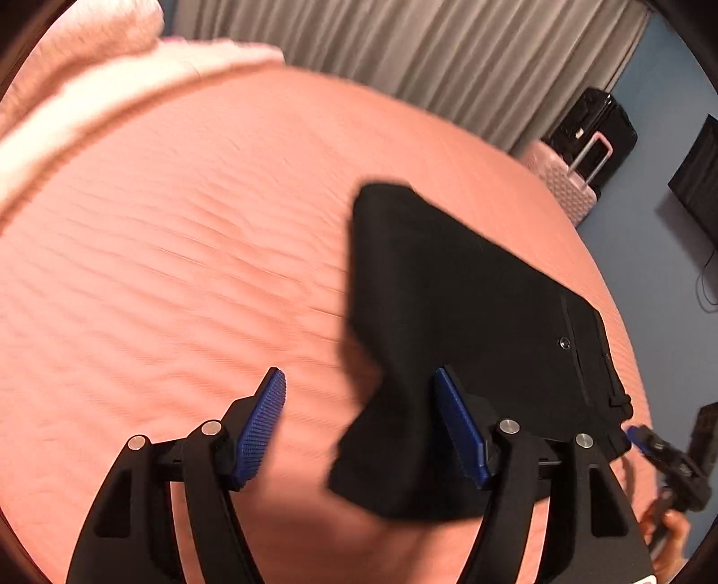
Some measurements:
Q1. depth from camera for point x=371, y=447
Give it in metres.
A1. 0.103 metres

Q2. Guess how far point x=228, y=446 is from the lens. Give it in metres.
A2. 0.064 metres

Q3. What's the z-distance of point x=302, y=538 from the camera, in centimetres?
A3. 7.5 centimetres

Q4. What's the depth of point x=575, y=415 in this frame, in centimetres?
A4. 15.8 centimetres

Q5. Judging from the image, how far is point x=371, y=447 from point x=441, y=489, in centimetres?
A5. 3.8 centimetres

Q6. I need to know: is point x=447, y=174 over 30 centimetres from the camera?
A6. yes

